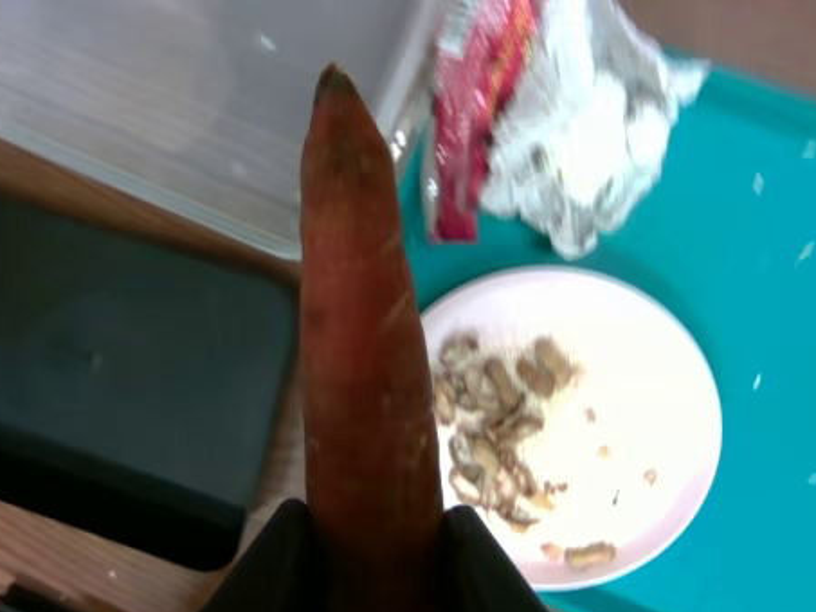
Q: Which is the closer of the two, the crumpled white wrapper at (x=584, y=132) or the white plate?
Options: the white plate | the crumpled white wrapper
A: the crumpled white wrapper
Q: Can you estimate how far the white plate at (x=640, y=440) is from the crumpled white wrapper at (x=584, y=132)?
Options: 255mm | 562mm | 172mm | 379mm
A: 172mm
